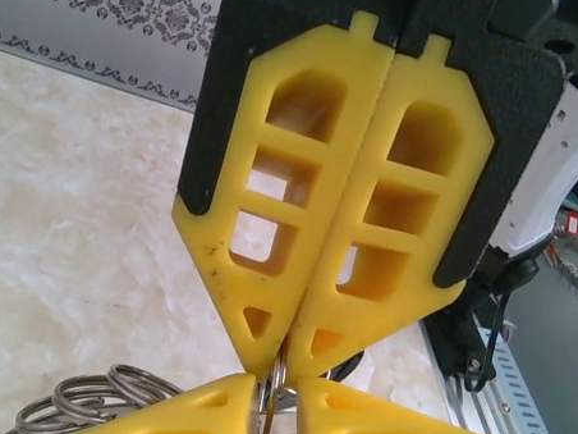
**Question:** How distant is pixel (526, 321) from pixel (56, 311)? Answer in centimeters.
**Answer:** About 56.1 cm

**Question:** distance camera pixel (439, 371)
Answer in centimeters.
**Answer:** About 52.0 cm

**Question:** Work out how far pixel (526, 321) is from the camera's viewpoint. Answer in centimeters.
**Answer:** About 65.5 cm

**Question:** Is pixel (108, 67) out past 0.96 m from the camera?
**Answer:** No

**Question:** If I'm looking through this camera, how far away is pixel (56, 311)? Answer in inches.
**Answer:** About 14.9 in

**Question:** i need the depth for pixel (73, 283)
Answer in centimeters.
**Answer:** About 40.1 cm

